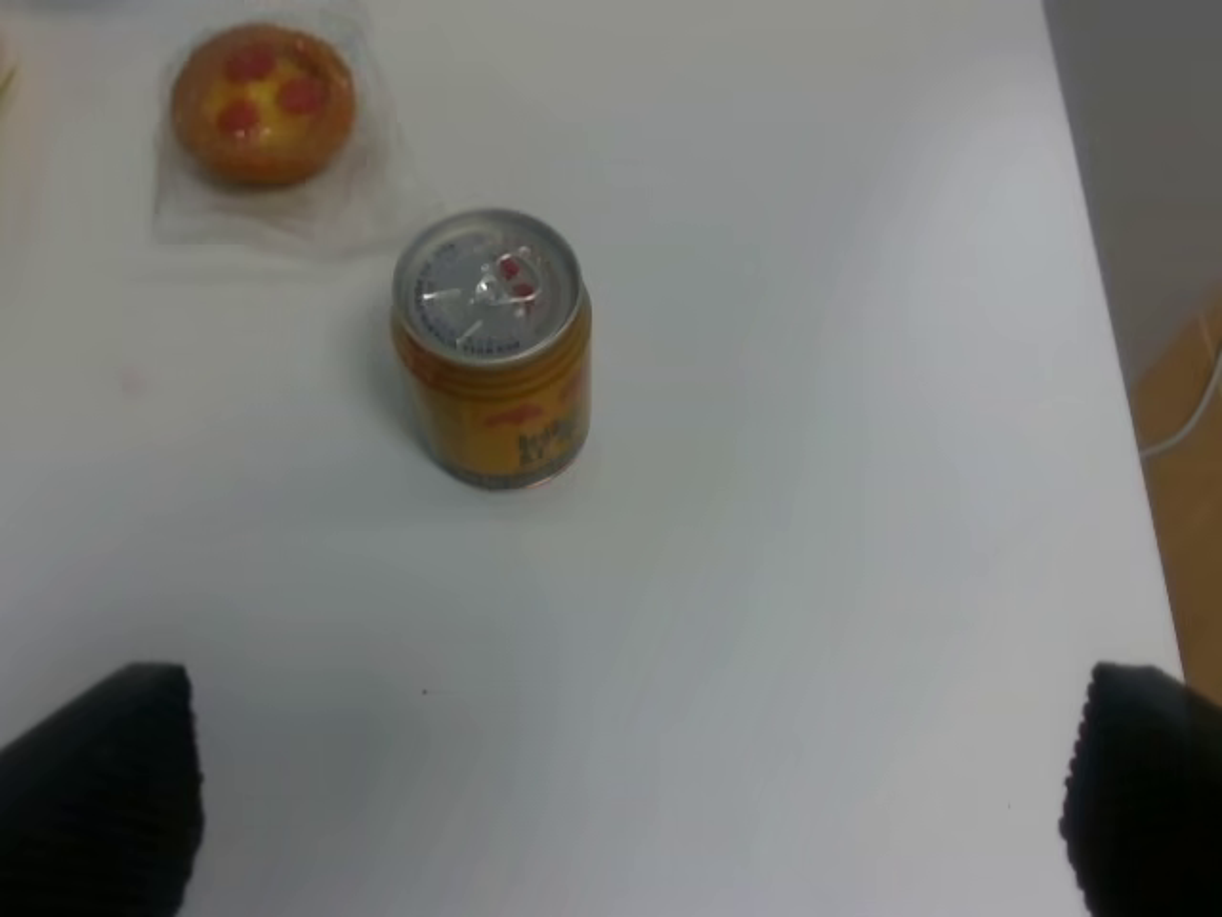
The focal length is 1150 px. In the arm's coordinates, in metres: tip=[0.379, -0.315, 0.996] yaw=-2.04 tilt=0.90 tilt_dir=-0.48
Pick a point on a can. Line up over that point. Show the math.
Can: at (489, 323)
Where the gripper would land: below the picture
Offset right in the picture ≈ -0.038 m
Offset up in the picture ≈ 0.183 m
Picture right, in the arm's axes = (cos(yaw), sin(yaw)) = (cos(-2.04), sin(-2.04)) = (-0.452, -0.892)
Picture up, in the arm's axes = (-sin(yaw), cos(yaw)) = (0.892, -0.452)
Move = offset right * picture right + offset up * picture up = -0.038 * (-0.452, -0.892) + 0.183 * (0.892, -0.452) = (0.180, -0.049) m
Target = tip + move = (0.379, -0.315) + (0.180, -0.049) = (0.559, -0.364) m
Distance to move = sqrt(0.180^2 + (-0.049)^2) = 0.187 m
Lined up before the move (within 0.02 m)? 0.187 >= 0.02, so no
